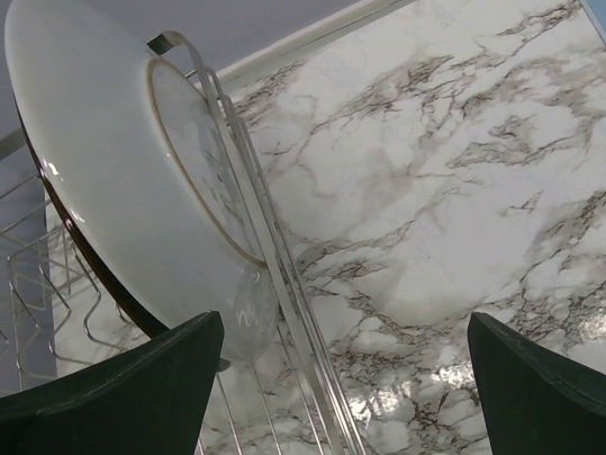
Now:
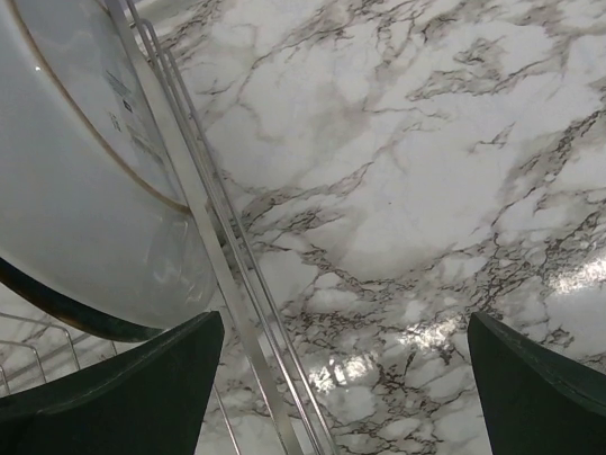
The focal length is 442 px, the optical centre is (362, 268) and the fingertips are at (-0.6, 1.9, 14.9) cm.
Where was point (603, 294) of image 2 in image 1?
out of view
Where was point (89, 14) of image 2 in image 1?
[191, 100]
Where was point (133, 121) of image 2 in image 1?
[223, 190]
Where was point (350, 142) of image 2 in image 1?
[395, 202]
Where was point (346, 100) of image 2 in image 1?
[393, 165]
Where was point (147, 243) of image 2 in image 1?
[233, 292]
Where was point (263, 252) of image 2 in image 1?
[314, 296]
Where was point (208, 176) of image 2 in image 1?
[273, 228]
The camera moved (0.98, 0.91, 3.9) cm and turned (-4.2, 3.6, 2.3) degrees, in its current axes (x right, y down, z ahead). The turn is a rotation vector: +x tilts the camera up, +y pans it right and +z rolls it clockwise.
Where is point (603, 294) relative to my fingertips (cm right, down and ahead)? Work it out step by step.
Match in image 1: out of view, so can't triangulate
Depth ≈ 25.7 cm
Right of the camera = (x − centre x) × depth / focal length = (603 − 362) × 25.7 / 442 = 14.0 cm
Down from the camera = (y − centre y) × depth / focal length = (294 − 268) × 25.7 / 442 = 1.5 cm
From the fingertips = (right, down, depth) − fingertips = (14.0, 1.5, 25.7) − (-0.6, 1.9, 14.9) = (14.6, -0.4, 10.8) cm
If I closed now, would that point be between the fingertips? no
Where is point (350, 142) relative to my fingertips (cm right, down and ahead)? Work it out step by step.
Match in image 1: (395, 202)
Lens distortion: small
Without the rotation = (395, 202) rotated by (4.2, -3.6, -2.3) degrees = (364, 168)
Shift in y = 168 − 142 = 26 px
Pixels from centre = 168 − 268 = -100 px
Depth = (focal length × move down − pixels from centre × move ahead) / shift = (442 × 0.91 − (-100) × 3.9) / 26 = (402.22 − (-390)) / 26 = 792.22 / 26 = 30.5 cm
Right of the camera = (x − centre x) × depth / focal length = (350 − 362) × 30.5 / 442 = -0.8 cm
Down from the camera = (y − centre y) × depth / focal length = (142 − 268) × 30.5 / 442 = -8.7 cm
From the fingertips = (right, down, depth) − fingertips = (-0.8, -8.7, 30.5) − (-0.6, 1.9, 14.9) = (-0.2, -10.6, 15.6) cm
If I closed now, would that point be between the fingertips? no
